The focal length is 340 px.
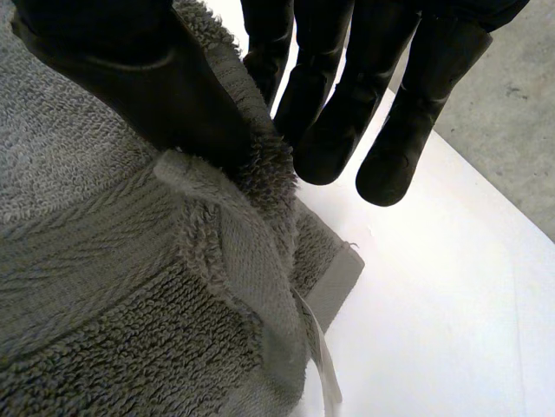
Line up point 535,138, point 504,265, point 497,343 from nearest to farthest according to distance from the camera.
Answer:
point 497,343 → point 504,265 → point 535,138

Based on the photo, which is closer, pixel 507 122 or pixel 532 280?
pixel 532 280

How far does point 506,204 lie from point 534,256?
0.332 feet

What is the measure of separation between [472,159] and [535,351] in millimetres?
323

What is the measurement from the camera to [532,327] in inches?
12.03

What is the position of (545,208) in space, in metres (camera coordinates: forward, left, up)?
(0.507, -0.406, -0.005)

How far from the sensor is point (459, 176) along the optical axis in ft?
1.52

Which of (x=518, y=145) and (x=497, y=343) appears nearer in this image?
(x=497, y=343)

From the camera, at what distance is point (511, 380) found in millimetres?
242

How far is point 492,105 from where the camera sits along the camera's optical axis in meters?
0.49

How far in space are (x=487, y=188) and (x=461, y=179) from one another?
0.07 m

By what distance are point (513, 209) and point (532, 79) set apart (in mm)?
184

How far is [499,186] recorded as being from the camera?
0.52 meters

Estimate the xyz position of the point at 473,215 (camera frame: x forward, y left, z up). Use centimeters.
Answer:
(39.8, -23.3, -1.1)

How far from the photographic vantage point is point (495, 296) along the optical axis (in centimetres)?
30.2

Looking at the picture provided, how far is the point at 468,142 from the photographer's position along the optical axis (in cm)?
52.2

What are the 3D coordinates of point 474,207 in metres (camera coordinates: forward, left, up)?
(0.419, -0.248, -0.002)

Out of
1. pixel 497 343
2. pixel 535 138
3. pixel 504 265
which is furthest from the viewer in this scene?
pixel 535 138

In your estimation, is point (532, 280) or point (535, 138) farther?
point (535, 138)

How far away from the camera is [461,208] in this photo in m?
0.39

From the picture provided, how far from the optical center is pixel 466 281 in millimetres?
292

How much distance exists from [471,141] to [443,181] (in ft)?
0.48

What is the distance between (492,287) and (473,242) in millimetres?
55
